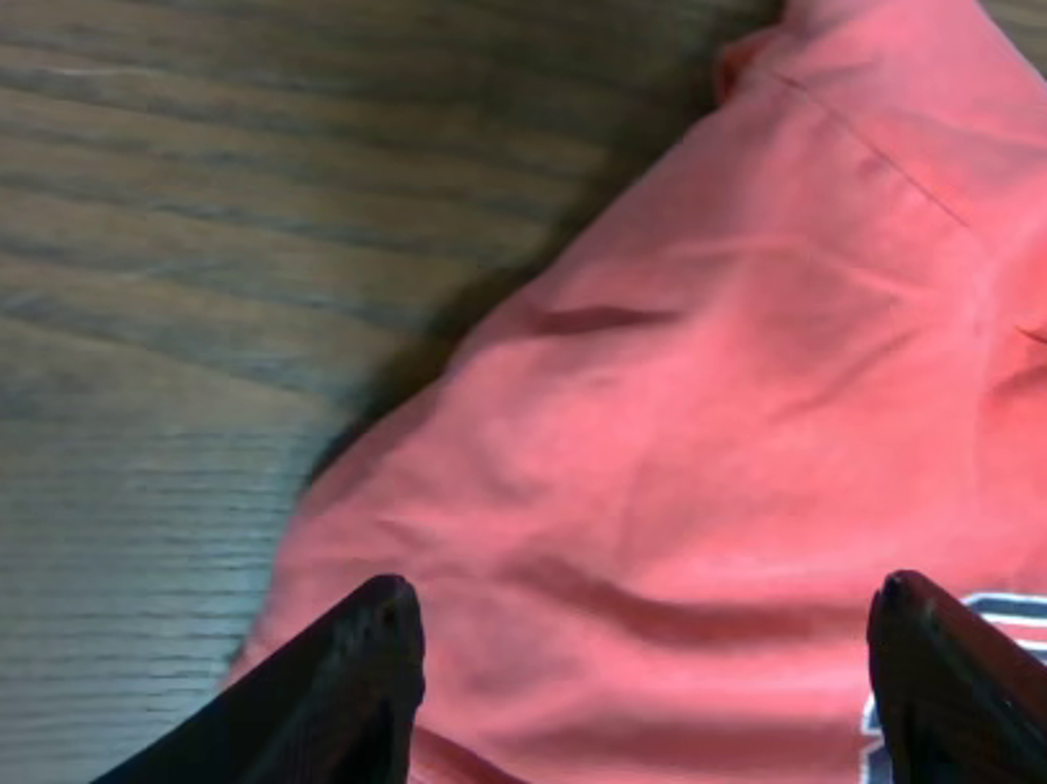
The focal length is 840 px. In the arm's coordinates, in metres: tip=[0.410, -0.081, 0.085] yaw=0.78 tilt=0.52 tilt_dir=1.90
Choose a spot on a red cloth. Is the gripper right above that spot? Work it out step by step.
Red cloth: pixel (983, 331)
Spot straight below the gripper: (548, 487)
Gap right in the image ≈ 0.089 m
Gap up in the image ≈ 0.033 m
Image right, in the arm's axes = (cos(yaw), sin(yaw)) = (cos(0.78), sin(0.78)) = (0.711, 0.703)
Image up, in the arm's axes = (-sin(yaw), cos(yaw)) = (-0.703, 0.711)
Move = gap right * image right + gap up * image up = 0.089 * (0.711, 0.703) + 0.033 * (-0.703, 0.711) = (0.040, 0.086) m
Target = tip + move = (0.410, -0.081) + (0.040, 0.086) = (0.450, 0.005) m
Length of the move = sqrt(0.040^2 + 0.086^2) = 0.095 m
Lined up (within 0.02 m)? 0.095 >= 0.02, so no
